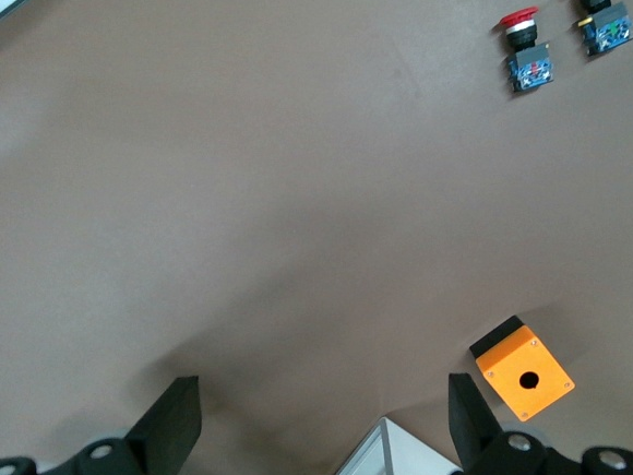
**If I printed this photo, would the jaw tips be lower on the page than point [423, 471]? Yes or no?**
No.

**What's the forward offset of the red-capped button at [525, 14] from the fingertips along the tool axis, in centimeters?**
28.5 cm.

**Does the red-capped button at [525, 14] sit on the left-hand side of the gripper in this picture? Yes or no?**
No.

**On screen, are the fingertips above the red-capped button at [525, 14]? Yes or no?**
No.

